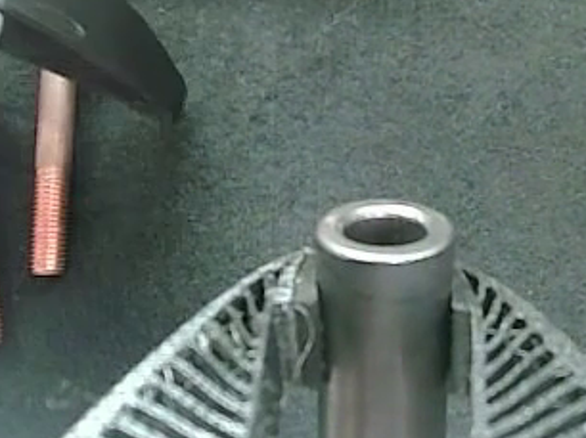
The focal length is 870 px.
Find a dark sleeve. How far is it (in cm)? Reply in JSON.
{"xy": [383, 362], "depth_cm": 12.2}
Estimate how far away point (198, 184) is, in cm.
24.9
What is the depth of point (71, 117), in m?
0.26
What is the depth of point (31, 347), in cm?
24.6
